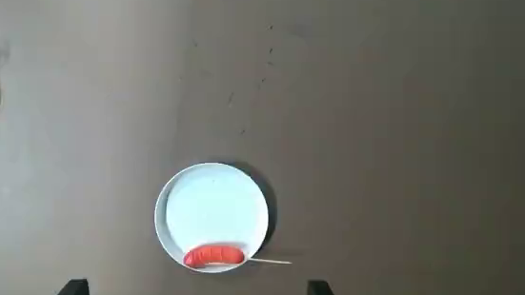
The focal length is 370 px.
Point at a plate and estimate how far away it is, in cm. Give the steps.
Pixel: (210, 206)
Edges: (154, 226), (268, 209)
Size in the image = sqrt((268 - 154)**2 + (226 - 209)**2) = 115 px
Real size ~ 18.7 cm
Depth = focal length * real size / size in the image = 370 * 18.7 / 115 = 60.2 cm
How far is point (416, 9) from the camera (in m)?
0.578
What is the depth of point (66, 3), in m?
0.577
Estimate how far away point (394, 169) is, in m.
0.607
